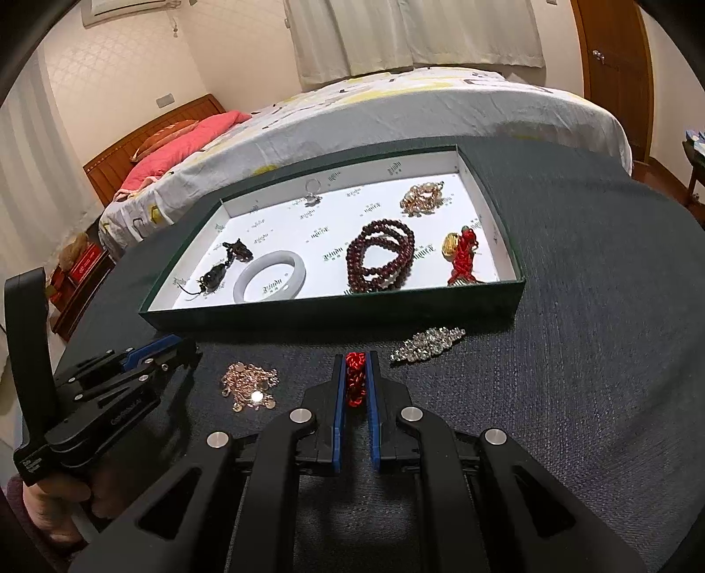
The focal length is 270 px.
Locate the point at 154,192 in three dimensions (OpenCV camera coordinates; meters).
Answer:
(-0.719, -0.369, 0.713)

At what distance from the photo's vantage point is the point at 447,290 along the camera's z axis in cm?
13.1

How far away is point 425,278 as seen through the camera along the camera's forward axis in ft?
0.60

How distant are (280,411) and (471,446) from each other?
0.388 feet

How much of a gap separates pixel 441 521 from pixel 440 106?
1.808 feet

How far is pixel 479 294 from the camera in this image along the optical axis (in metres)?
0.13

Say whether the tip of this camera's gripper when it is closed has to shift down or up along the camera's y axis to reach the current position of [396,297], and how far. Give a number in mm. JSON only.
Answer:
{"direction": "up", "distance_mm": 36}

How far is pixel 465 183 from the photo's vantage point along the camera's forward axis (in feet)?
0.81

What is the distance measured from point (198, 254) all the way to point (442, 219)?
11.36 inches

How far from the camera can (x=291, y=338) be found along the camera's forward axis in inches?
7.19

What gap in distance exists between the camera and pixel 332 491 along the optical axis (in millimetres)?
110

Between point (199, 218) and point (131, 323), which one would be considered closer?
point (131, 323)

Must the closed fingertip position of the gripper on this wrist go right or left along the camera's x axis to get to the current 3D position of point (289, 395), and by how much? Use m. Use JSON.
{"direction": "left", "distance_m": 0.042}

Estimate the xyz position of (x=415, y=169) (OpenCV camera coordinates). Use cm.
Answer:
(6.7, -14.4, 28.0)

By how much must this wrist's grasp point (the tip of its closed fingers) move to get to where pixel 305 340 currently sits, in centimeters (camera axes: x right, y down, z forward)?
(-3.5, -0.6, 5.0)

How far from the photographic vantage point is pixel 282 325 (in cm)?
17.6

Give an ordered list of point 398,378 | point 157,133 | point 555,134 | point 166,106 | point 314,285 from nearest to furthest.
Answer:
point 398,378, point 314,285, point 555,134, point 157,133, point 166,106

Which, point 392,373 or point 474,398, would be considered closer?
point 474,398

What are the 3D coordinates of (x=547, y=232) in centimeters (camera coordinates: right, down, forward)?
(16.0, -5.3, 18.2)

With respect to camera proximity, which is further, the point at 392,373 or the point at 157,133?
the point at 157,133

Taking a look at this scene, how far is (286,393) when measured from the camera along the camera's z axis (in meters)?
0.16

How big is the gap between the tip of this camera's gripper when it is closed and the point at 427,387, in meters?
0.04

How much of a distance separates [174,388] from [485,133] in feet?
1.94

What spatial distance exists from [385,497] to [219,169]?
76.8cm

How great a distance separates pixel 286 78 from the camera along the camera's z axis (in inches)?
58.41

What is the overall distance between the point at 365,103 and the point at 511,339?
1.661 feet

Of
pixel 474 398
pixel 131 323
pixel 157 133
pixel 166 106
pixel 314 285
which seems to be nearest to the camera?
pixel 474 398
